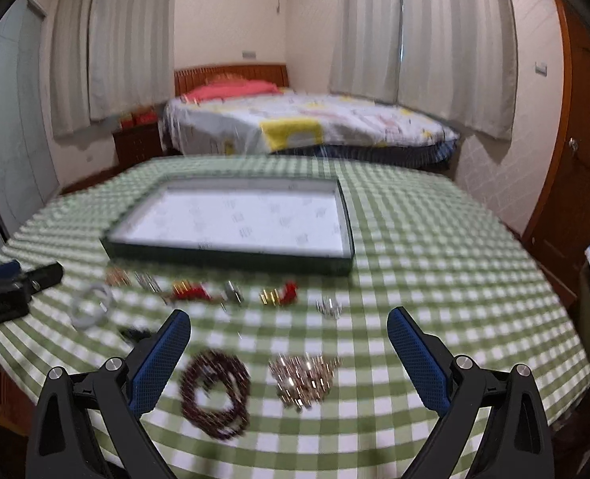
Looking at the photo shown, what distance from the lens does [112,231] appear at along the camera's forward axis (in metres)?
0.278

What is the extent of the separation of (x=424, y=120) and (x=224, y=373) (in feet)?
5.567

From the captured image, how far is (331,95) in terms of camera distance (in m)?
2.041

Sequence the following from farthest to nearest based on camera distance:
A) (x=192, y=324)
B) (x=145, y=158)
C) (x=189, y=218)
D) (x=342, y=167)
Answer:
(x=145, y=158) > (x=342, y=167) > (x=189, y=218) > (x=192, y=324)

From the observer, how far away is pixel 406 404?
146 mm

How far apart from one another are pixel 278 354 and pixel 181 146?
5.982 feet

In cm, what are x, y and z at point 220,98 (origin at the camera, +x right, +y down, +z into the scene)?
(-63.9, -124.2, 181.4)

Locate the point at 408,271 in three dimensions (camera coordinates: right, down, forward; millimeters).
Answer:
(139, 38, 274)

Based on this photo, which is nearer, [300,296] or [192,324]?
[192,324]

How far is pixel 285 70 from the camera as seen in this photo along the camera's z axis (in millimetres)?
2502

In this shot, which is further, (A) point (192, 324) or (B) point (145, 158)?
(B) point (145, 158)

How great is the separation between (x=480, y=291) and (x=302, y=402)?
25.4 cm

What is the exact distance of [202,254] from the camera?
24.9 centimetres

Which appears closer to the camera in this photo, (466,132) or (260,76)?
(466,132)

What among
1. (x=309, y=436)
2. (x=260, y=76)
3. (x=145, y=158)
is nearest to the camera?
(x=309, y=436)

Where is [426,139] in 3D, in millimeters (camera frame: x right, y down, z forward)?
(729, -553, 1128)

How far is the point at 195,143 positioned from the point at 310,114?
72.1cm

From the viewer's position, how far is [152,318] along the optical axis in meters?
0.208

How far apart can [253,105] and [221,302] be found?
1.172 m

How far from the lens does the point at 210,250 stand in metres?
0.244

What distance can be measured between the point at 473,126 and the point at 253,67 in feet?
7.685

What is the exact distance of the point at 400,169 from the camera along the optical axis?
620 millimetres

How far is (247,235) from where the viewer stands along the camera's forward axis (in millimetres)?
323
